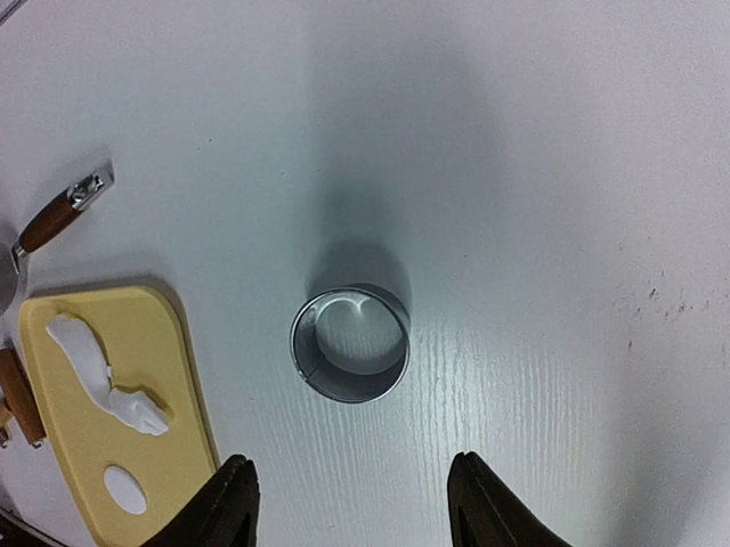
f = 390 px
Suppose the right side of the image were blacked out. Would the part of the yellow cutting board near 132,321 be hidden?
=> no
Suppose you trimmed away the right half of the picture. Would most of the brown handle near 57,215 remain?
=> yes
